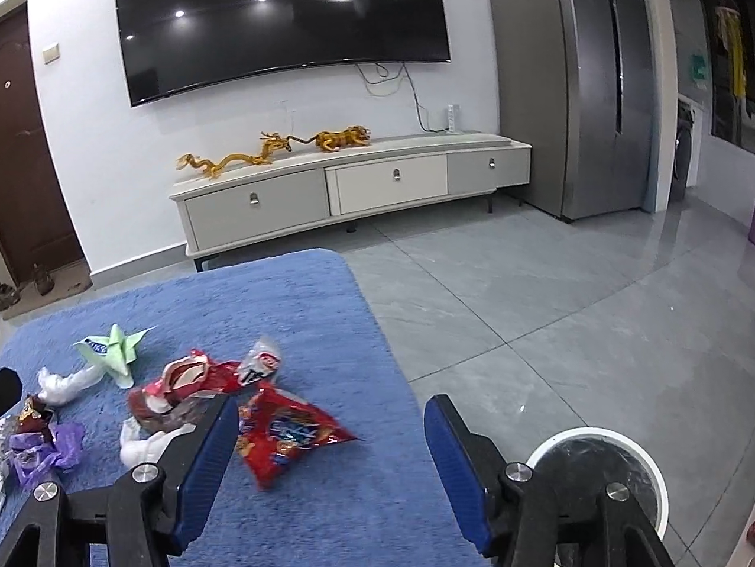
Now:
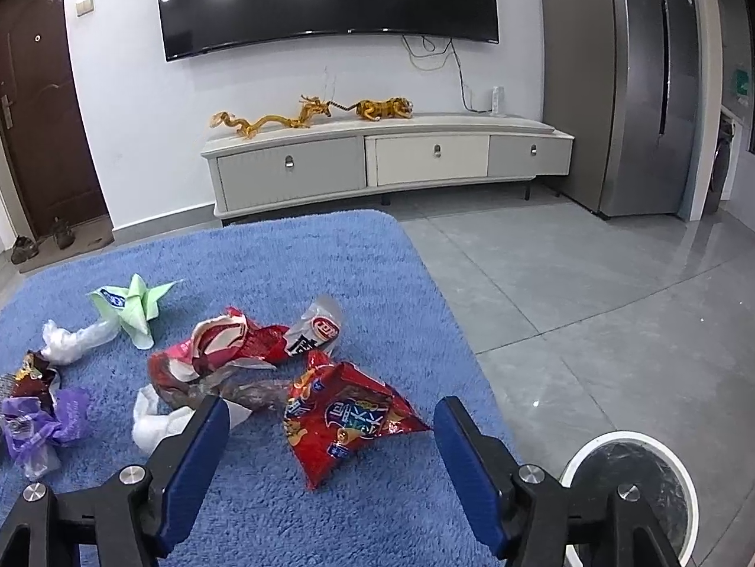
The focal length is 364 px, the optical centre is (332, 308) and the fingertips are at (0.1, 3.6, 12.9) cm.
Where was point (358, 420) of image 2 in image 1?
[295, 434]
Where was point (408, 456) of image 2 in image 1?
[340, 461]
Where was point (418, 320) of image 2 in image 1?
[353, 347]
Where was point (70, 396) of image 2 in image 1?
[68, 429]
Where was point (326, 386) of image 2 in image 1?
[261, 408]
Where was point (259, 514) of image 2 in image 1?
[222, 513]
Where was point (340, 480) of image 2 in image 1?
[284, 483]
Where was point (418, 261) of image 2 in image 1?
[357, 294]
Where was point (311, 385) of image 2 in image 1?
[251, 408]
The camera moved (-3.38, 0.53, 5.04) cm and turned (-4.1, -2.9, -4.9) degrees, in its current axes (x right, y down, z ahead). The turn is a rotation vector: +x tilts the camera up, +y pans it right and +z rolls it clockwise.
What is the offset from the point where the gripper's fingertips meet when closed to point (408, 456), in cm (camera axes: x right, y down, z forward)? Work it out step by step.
Same point in image 1: (340, 461)
Lens distortion: too large to triangulate
Depth ≈ 18.9 cm
Right of the camera ≈ 4.3 cm
Down from the camera ≈ 8.3 cm
From the fingertips = (right, down, depth) - fingertips = (4.3, 8.3, 18.9) - (0.1, 3.6, 12.9) = (4.2, 4.7, 6.0) cm
Between the fingers? no
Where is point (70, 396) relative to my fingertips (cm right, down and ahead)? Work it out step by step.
Same point in image 1: (68, 429)
Lens distortion: too large to triangulate
Depth ≈ 19.6 cm
Right of the camera ≈ -17.9 cm
Down from the camera ≈ 6.0 cm
From the fingertips = (right, down, depth) - fingertips = (-17.9, 6.0, 19.6) - (0.1, 3.6, 12.9) = (-18.0, 2.4, 6.7) cm
Between the fingers? no
